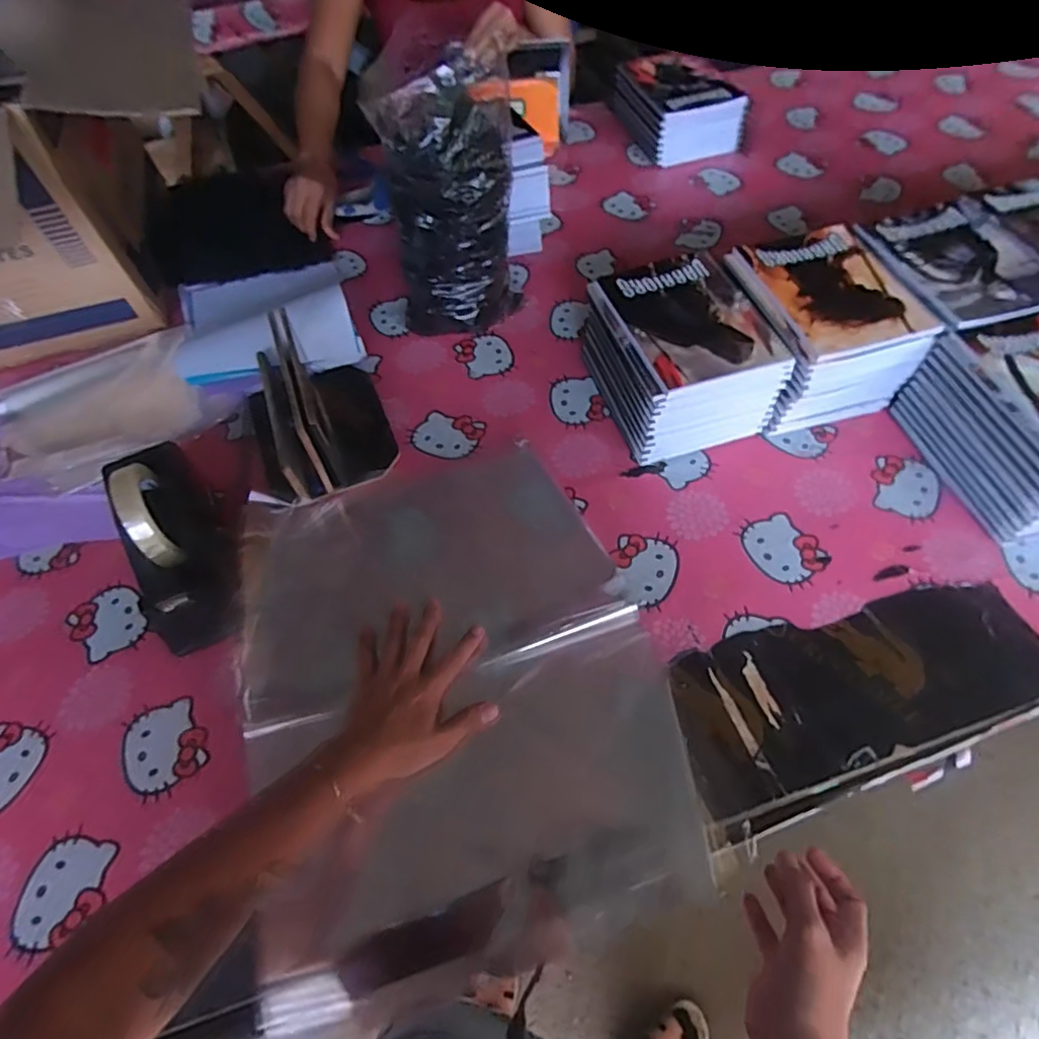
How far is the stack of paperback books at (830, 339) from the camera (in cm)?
73.7
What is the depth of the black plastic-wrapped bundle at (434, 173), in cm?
72.9
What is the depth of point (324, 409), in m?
0.650
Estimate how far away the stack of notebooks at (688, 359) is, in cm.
72.3
